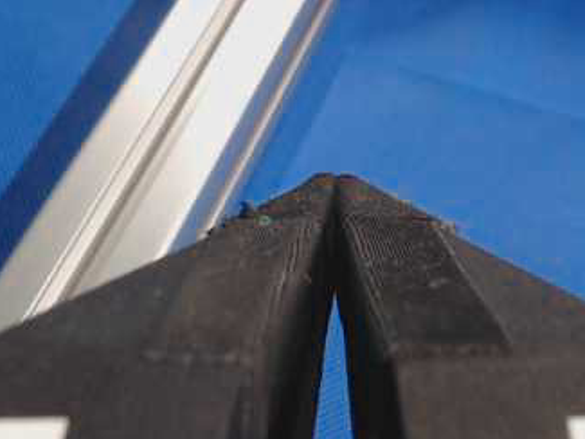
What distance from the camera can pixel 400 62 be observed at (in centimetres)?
31.0

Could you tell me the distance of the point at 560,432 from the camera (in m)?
0.069

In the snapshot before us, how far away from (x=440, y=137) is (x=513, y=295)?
204mm

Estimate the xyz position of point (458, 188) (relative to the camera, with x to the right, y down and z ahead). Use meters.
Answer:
(0.041, -0.008, 0.284)

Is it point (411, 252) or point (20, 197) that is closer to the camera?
point (411, 252)

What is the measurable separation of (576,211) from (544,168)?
0.049ft

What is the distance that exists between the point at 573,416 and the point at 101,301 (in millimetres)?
39

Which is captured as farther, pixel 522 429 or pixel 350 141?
pixel 350 141

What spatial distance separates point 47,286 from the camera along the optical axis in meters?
0.232

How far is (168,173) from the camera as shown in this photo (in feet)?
0.835

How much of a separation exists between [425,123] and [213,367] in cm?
22.7

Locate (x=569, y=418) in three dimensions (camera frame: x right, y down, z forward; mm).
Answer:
(17, 12, 70)

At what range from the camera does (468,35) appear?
317 millimetres

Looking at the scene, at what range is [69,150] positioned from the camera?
0.289m

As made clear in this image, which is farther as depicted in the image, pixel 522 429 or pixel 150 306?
pixel 150 306

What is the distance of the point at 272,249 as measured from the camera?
0.110 m

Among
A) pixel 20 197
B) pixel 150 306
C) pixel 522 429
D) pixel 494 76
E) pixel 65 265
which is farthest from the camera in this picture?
pixel 494 76

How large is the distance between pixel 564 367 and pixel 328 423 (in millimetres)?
173

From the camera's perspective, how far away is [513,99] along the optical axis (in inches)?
11.90

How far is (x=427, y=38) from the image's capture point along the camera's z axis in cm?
31.5

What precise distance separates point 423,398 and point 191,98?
212mm

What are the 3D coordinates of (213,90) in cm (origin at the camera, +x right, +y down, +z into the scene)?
(-1.9, -3.1, 27.1)

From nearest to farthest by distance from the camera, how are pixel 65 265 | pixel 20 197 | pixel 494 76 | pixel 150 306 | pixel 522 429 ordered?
pixel 522 429 < pixel 150 306 < pixel 65 265 < pixel 20 197 < pixel 494 76
